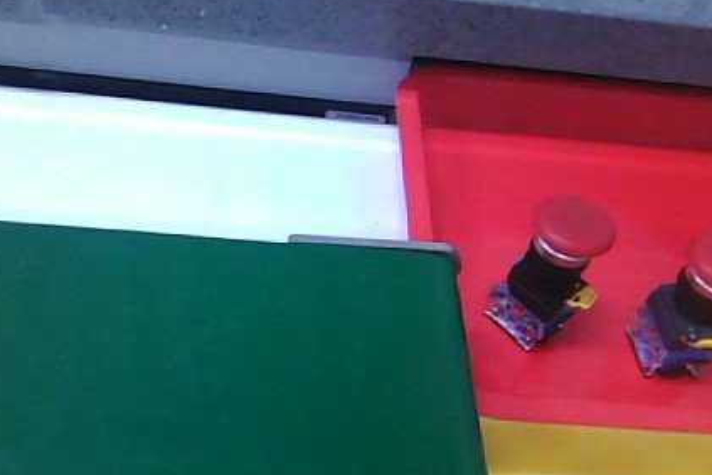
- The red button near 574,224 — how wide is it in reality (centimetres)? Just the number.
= 3.6
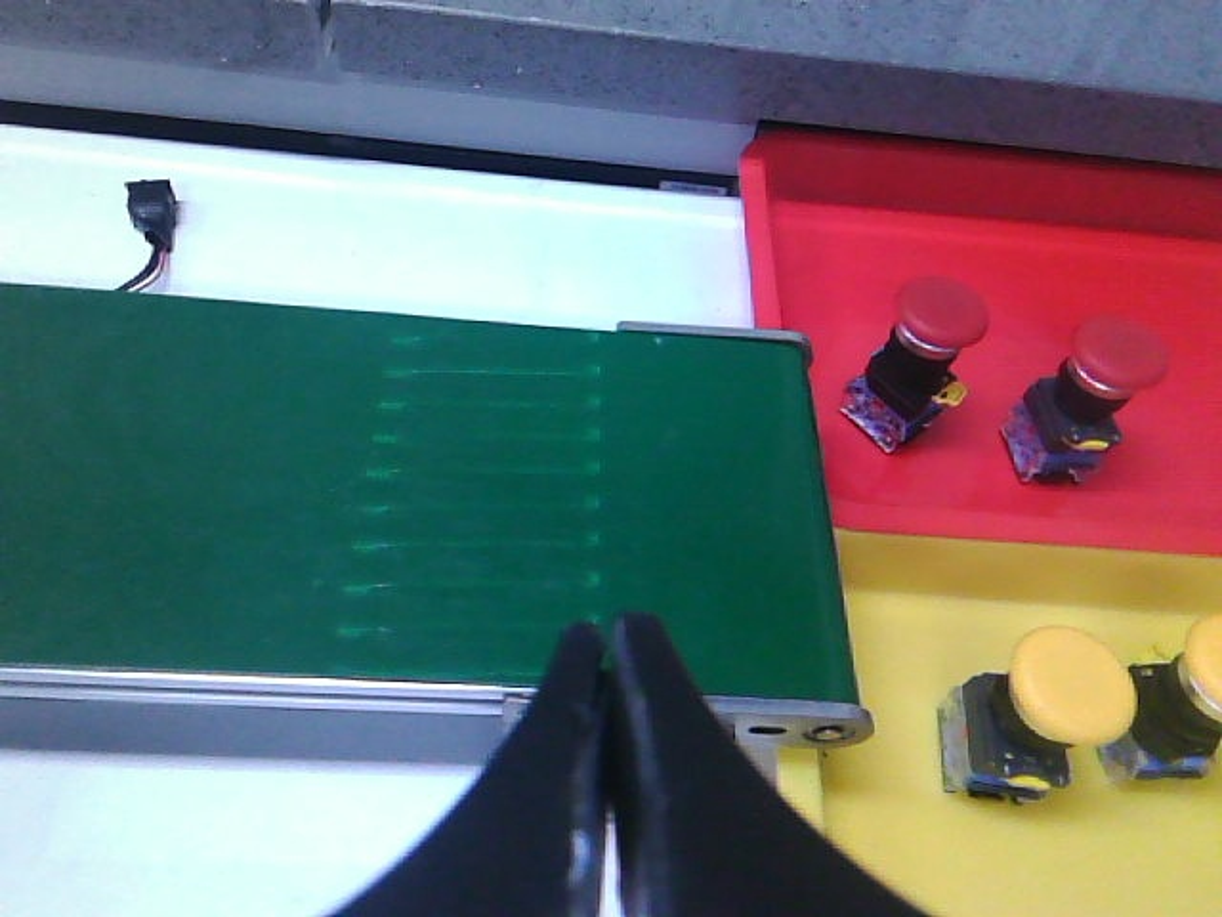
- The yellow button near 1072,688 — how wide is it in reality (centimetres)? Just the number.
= 3.6
